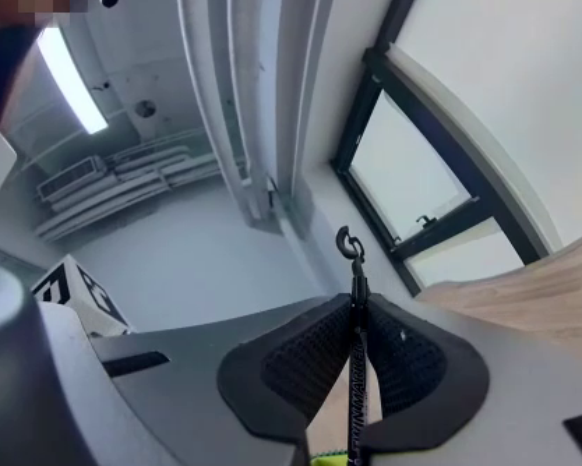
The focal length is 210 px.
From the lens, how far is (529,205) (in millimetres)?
430

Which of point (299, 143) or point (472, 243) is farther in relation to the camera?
point (299, 143)

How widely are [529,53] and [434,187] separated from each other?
0.703 metres

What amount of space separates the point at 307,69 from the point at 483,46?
2.637 ft

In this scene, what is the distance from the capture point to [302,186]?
1733 millimetres

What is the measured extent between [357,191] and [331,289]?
0.957 meters

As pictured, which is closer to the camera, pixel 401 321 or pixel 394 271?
pixel 401 321

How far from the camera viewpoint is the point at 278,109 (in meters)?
1.216

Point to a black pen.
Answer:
(353, 376)

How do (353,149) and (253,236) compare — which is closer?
(353,149)

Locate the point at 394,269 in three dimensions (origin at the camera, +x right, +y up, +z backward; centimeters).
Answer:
(68.7, -27.7, -133.7)

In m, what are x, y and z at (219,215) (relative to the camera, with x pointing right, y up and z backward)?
(-0.834, 0.187, -2.549)

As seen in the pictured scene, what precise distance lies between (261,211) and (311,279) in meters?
0.924

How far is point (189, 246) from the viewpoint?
2.445m

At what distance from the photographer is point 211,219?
2536mm

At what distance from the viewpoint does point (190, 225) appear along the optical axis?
252.2cm

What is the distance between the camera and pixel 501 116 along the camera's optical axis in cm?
39.6

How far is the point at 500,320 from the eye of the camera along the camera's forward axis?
0.249 meters
